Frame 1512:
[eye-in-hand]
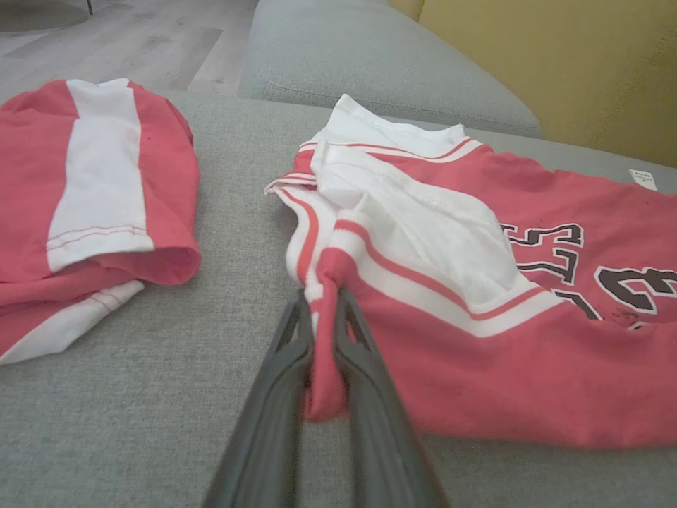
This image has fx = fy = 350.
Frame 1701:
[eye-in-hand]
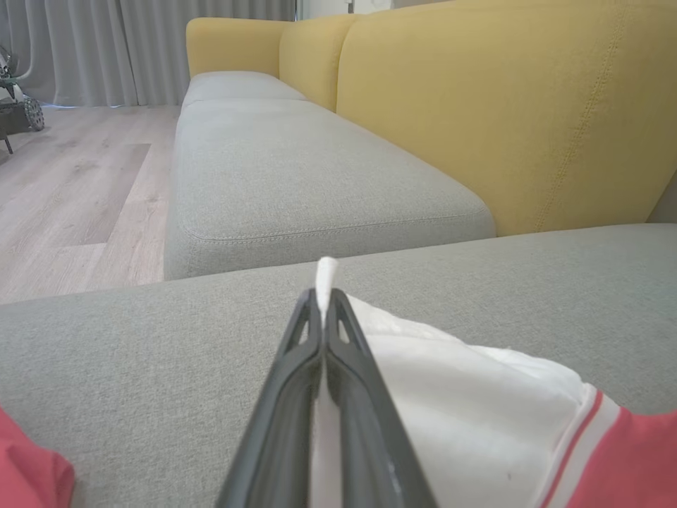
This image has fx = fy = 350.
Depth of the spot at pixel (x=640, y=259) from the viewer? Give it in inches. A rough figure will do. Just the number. 15
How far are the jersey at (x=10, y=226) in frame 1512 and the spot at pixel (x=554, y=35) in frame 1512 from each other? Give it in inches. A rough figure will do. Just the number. 36
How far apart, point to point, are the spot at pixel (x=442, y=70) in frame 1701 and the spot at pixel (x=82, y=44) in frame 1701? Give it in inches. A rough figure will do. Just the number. 129
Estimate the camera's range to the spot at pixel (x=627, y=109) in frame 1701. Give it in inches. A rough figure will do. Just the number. 21
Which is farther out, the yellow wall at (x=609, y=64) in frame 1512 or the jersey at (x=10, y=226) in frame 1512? yellow wall
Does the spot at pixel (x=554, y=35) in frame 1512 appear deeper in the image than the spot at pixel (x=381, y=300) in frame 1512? yep
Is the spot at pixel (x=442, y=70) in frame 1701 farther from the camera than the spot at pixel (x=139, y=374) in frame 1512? yep
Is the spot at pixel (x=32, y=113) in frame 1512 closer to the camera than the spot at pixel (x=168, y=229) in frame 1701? yep
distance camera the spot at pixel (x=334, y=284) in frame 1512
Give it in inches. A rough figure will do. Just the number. 4
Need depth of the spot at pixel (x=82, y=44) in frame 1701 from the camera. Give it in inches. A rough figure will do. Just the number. 107
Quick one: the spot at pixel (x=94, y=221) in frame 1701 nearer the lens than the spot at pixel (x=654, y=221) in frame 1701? nope
